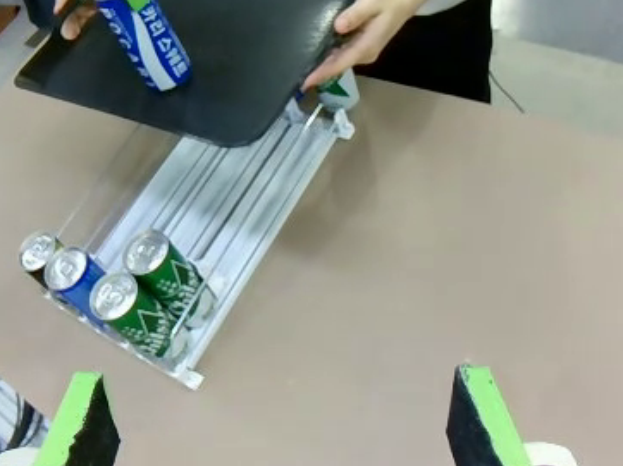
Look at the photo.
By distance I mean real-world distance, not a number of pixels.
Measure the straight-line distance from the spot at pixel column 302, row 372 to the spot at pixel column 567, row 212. Around 0.335 metres, point to point.
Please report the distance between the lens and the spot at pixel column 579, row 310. Roughly 0.593 metres.
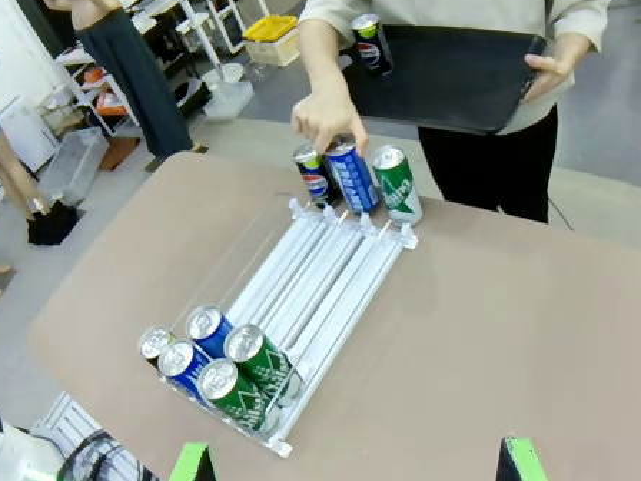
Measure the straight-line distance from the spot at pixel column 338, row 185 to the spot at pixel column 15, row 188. Around 2.871 metres, point to point.
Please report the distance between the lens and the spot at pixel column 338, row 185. Roughly 0.871 metres.
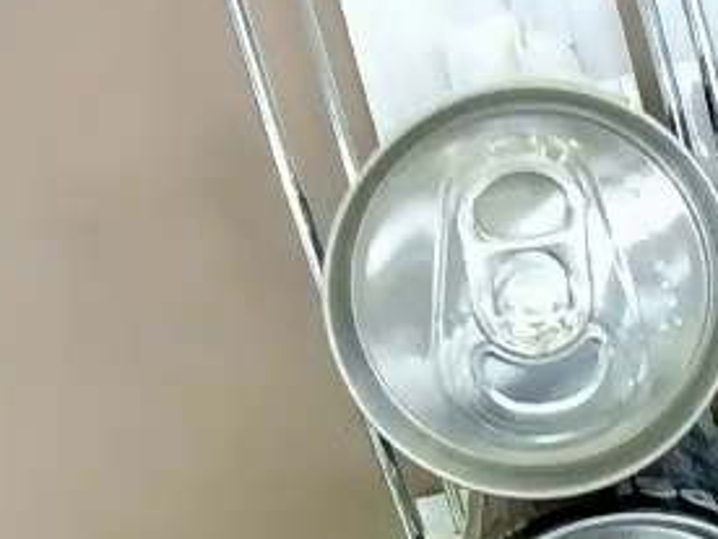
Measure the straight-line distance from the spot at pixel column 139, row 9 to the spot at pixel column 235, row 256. Around 0.072 metres, point to point.
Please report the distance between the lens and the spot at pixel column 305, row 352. Roughly 0.251 metres.
